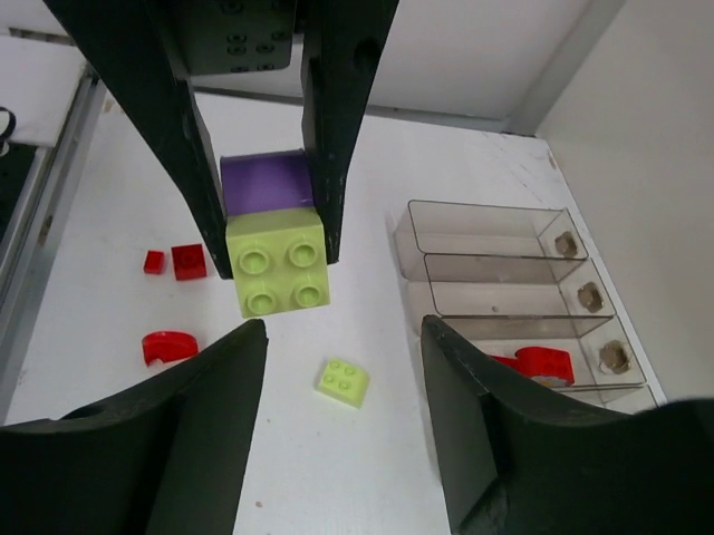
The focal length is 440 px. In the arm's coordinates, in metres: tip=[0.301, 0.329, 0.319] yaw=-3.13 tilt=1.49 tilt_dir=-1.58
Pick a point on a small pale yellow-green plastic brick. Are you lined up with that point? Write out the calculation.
Small pale yellow-green plastic brick: pixel (343, 379)
Spot straight below the gripper: (260, 481)
Offset right in the image ~ 0.067 m
Offset up in the image ~ 0.091 m
Image right, in the arm's axes = (cos(yaw), sin(yaw)) = (cos(-3.13), sin(-3.13)) = (-1.000, -0.012)
Image up, in the arm's axes = (-sin(yaw), cos(yaw)) = (0.012, -1.000)
Move = offset right * image right + offset up * image up = 0.067 * (-1.000, -0.012) + 0.091 * (0.012, -1.000) = (-0.066, -0.092) m
Goal = tip + move = (0.301, 0.329) + (-0.066, -0.092) = (0.235, 0.237) m
Length of the move = sqrt((-0.066)**2 + (-0.092)**2) = 0.113 m
Lined up (within 0.02 m)? 0.113 >= 0.02, so no
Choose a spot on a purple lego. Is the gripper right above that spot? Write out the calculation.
Purple lego: pixel (261, 183)
Spot straight below the gripper: (260, 481)
Offset right in the image ~ -0.034 m
Offset up in the image ~ 0.048 m
Image right, in the arm's axes = (cos(yaw), sin(yaw)) = (cos(-3.13), sin(-3.13)) = (-1.000, -0.012)
Image up, in the arm's axes = (-sin(yaw), cos(yaw)) = (0.012, -1.000)
Move = offset right * image right + offset up * image up = -0.034 * (-1.000, -0.012) + 0.048 * (0.012, -1.000) = (0.035, -0.048) m
Goal = tip + move = (0.301, 0.329) + (0.035, -0.048) = (0.336, 0.281) m
Length of the move = sqrt(0.035**2 + (-0.048)**2) = 0.059 m
Lined up (within 0.02 m)? 0.059 >= 0.02, so no
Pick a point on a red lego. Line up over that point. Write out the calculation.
Red lego: pixel (190, 262)
Spot straight below the gripper: (260, 481)
Offset right in the image ~ -0.098 m
Offset up in the image ~ 0.201 m
Image right, in the arm's axes = (cos(yaw), sin(yaw)) = (cos(-3.13), sin(-3.13)) = (-1.000, -0.012)
Image up, in the arm's axes = (-sin(yaw), cos(yaw)) = (0.012, -1.000)
Move = offset right * image right + offset up * image up = -0.098 * (-1.000, -0.012) + 0.201 * (0.012, -1.000) = (0.100, -0.200) m
Goal = tip + move = (0.301, 0.329) + (0.100, -0.200) = (0.401, 0.129) m
Length of the move = sqrt(0.100**2 + (-0.200)**2) = 0.224 m
Lined up before the move (within 0.02 m)? 0.224 >= 0.02, so no
